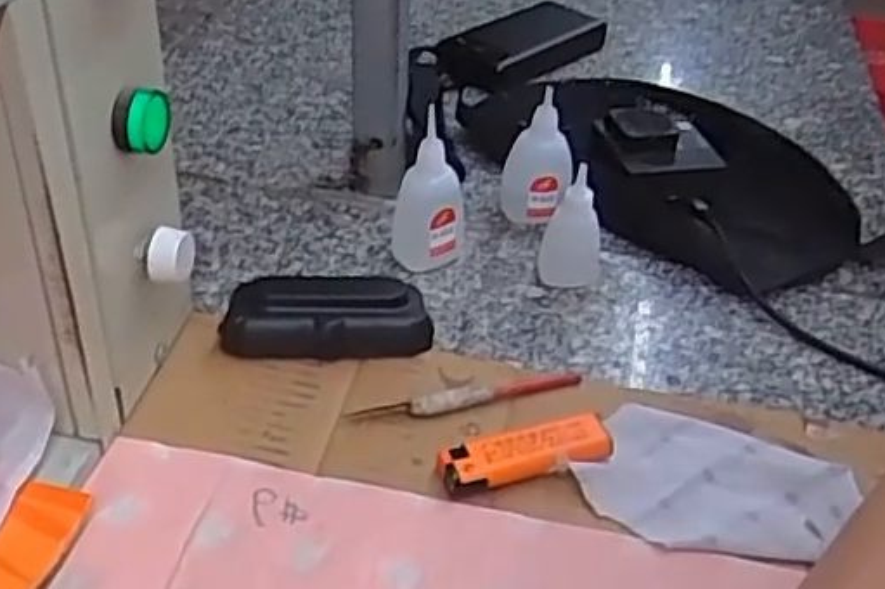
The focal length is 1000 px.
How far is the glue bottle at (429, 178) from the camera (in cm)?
59.5
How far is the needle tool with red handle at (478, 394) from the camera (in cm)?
50.0
